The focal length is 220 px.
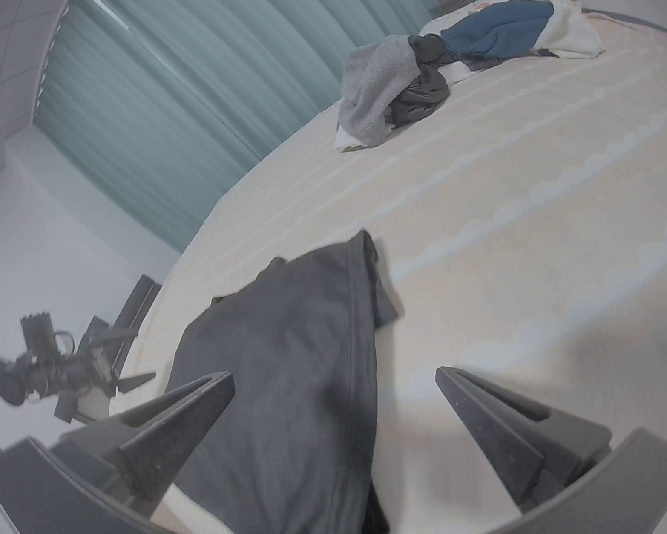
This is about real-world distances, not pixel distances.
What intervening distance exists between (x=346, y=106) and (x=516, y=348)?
37.9 centimetres

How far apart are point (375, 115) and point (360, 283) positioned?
244mm

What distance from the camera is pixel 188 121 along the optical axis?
125.1 centimetres

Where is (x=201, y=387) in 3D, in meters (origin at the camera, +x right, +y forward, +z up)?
(-0.051, 0.071, -0.047)

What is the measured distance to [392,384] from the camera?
0.362ft

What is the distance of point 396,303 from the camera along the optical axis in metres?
0.139

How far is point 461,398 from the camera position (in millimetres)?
69

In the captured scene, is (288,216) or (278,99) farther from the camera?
(278,99)

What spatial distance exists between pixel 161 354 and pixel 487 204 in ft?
1.962

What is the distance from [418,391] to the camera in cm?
10.0

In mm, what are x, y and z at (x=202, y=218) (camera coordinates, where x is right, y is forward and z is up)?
(-1281, 1942, 471)

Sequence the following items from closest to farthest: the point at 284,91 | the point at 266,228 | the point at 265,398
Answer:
the point at 265,398, the point at 266,228, the point at 284,91

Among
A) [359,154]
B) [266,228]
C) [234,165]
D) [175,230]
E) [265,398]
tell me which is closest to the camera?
[265,398]

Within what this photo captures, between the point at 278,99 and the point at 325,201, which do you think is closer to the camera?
the point at 325,201

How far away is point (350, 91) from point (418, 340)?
1.218 ft

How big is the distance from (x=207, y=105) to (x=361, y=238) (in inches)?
68.60

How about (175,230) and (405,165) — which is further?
(175,230)

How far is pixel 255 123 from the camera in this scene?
1311 millimetres

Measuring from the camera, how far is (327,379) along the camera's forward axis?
0.405 feet

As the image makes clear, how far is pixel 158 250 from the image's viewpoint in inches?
82.48

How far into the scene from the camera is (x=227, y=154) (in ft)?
4.827

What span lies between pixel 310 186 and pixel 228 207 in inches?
26.46

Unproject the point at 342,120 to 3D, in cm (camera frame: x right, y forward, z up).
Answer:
(1.4, 29.6, 22.0)
